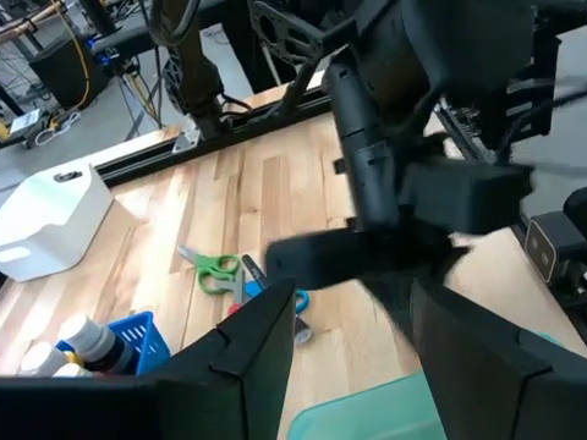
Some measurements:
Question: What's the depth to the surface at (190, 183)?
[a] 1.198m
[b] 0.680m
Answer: b

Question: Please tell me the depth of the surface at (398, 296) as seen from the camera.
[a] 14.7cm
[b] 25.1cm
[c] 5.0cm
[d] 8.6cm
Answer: b

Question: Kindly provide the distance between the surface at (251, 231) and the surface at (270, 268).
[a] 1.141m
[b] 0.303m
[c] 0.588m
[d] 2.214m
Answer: b

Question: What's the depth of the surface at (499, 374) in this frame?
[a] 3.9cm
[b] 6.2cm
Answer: b

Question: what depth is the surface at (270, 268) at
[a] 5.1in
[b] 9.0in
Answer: b

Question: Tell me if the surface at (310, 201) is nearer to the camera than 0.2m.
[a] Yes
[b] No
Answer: b

